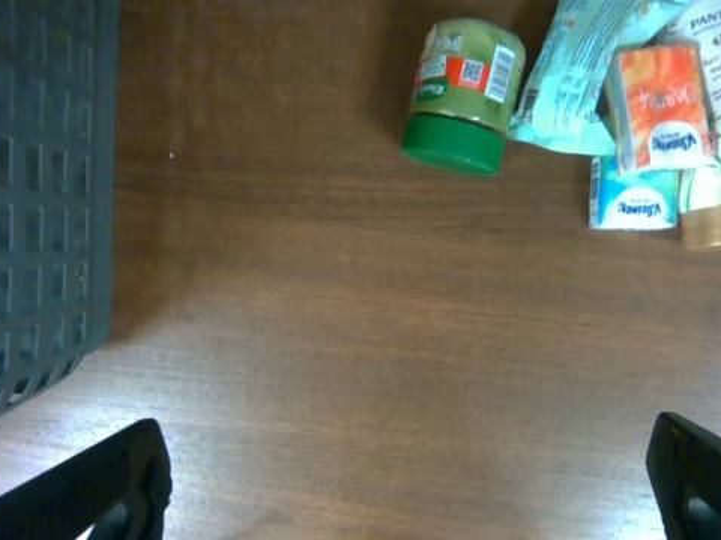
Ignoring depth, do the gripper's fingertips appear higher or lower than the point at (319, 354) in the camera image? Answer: In the camera image, the gripper's fingertips appear lower than the point at (319, 354).
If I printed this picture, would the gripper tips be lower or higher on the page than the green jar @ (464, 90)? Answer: The gripper tips are lower in the picture.
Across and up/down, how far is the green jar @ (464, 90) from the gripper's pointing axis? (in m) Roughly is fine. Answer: You'd move 0.03 m to the right and 0.04 m up.
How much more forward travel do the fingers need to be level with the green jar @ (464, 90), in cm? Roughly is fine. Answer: Roughly 24 cm ahead of the tips.
